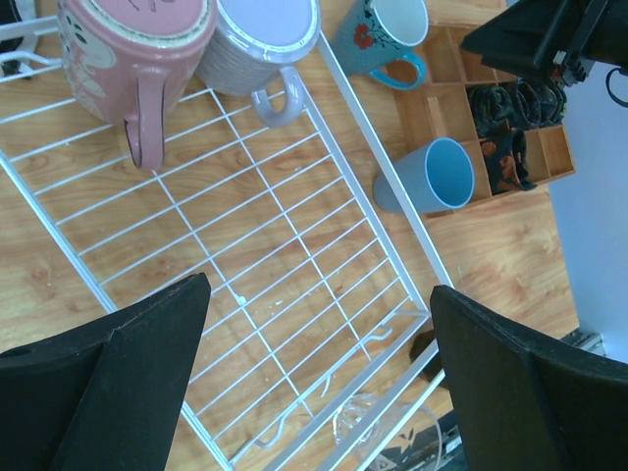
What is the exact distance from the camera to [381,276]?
484mm

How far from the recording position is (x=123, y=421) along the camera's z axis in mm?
87

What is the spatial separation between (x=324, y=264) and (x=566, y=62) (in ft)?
0.967

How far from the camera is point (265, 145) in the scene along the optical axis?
1.381ft

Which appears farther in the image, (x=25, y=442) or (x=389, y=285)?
(x=389, y=285)

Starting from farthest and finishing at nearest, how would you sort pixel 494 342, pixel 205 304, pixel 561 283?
pixel 561 283 → pixel 205 304 → pixel 494 342

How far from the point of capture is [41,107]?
31.8 cm

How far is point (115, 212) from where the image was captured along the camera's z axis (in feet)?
1.108

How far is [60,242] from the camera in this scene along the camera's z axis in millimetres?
268

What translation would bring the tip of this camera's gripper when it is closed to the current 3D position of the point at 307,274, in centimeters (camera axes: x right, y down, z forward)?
(-1.3, 2.1, 28.0)

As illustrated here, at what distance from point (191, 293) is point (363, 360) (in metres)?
0.361

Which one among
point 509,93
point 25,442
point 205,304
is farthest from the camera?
point 509,93

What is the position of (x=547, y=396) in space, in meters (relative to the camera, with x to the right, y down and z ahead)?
(0.043, 0.030, 0.071)

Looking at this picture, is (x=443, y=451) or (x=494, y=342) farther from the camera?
(x=443, y=451)

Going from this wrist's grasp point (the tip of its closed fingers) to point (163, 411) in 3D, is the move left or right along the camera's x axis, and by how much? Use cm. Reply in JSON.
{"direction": "left", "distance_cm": 4.4}

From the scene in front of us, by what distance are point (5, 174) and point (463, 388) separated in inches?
14.18

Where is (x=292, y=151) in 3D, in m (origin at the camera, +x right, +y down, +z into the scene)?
(-0.031, -0.100, 0.438)

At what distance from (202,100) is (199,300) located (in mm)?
308

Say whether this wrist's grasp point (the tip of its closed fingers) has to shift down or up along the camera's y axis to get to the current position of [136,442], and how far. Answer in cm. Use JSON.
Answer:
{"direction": "down", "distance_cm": 3.2}

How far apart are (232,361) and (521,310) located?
1.604ft

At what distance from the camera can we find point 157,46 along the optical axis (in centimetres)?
21.2

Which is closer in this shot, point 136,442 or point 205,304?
point 136,442

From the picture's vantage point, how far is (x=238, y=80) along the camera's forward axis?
0.323 metres

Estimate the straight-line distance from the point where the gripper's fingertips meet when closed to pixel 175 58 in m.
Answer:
0.166

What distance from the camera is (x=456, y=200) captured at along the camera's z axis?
0.435 m

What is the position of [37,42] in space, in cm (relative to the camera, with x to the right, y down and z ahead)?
(-23.4, -16.2, 31.3)

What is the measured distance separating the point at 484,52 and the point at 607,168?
0.499 m
